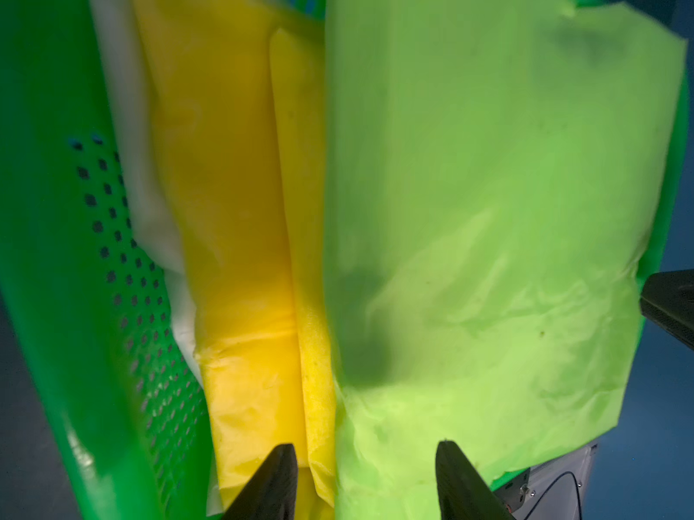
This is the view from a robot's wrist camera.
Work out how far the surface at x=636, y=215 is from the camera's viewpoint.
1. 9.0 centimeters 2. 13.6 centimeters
2. 13.6 centimeters

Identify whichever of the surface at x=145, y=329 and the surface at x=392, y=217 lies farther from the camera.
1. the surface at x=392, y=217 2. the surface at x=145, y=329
2. the surface at x=145, y=329

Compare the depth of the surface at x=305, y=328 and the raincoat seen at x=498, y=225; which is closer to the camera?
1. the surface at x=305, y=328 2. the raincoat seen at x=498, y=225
2. the raincoat seen at x=498, y=225

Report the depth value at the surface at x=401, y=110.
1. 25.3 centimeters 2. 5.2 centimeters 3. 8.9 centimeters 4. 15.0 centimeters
3. 8.9 centimeters

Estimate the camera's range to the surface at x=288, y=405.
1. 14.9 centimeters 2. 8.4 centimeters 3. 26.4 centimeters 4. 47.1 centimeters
1. 14.9 centimeters

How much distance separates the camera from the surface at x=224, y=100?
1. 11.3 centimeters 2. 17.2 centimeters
1. 11.3 centimeters

